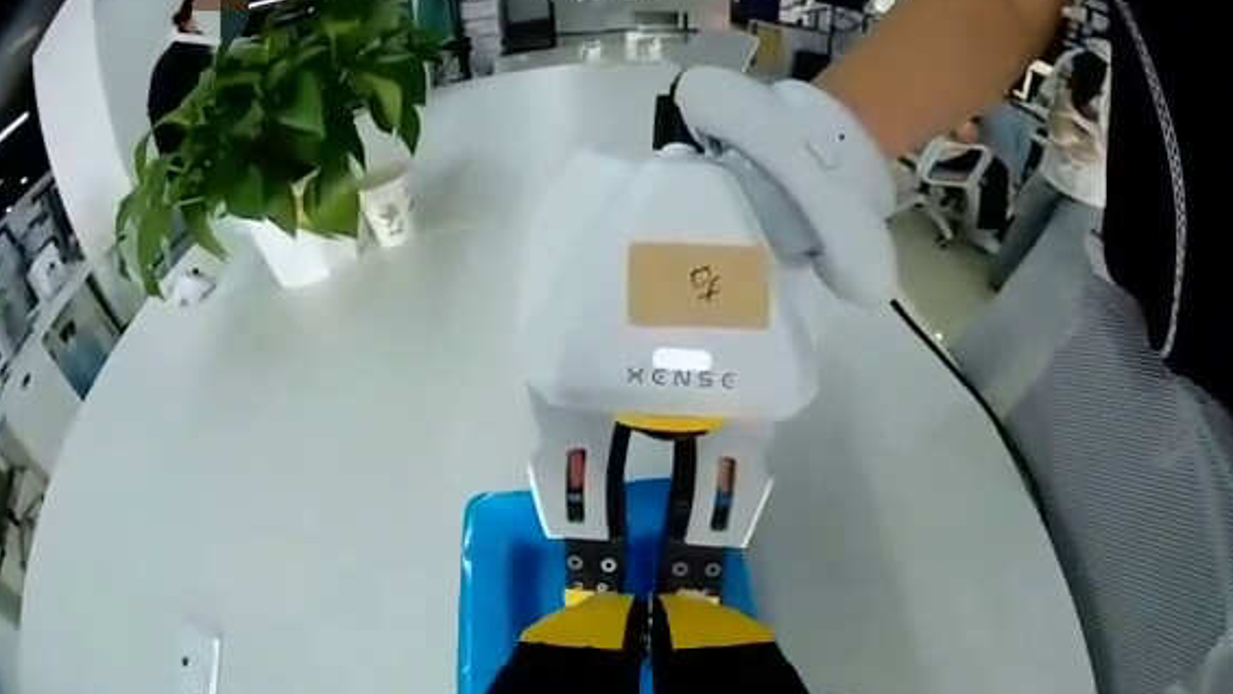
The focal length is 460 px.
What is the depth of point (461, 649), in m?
0.153
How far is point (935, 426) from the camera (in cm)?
28.4
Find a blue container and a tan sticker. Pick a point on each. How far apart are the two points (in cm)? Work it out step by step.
Blue container: pixel (511, 561), depth: about 22.4 cm
Tan sticker: pixel (681, 286), depth: about 7.6 cm
Difference across the image: about 13.2 cm
Depth difference = 22.4 - 7.6 = 14.8 cm
Distance = sqrt(difference across the image^2 + depth difference^2) = sqrt(13.2^2 + 14.8^2) = 19.8 cm
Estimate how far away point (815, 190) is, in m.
0.074
